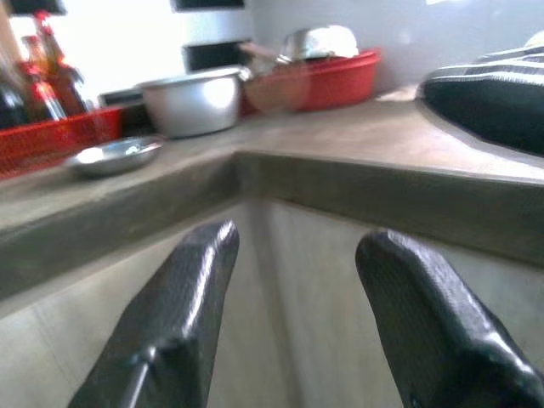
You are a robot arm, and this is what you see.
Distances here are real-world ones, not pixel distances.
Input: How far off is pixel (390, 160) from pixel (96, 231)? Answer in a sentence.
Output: My estimate is 376 millimetres.
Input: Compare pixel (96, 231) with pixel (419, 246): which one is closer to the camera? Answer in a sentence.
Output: Pixel (419, 246) is the nearer one.
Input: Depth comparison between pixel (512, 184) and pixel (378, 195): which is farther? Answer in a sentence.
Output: Pixel (378, 195) is more distant.
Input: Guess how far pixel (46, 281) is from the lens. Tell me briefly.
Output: Looks like 419 millimetres.
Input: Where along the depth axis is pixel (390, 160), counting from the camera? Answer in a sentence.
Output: That's 389 millimetres.
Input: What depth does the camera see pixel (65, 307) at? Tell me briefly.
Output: 438 millimetres or so.
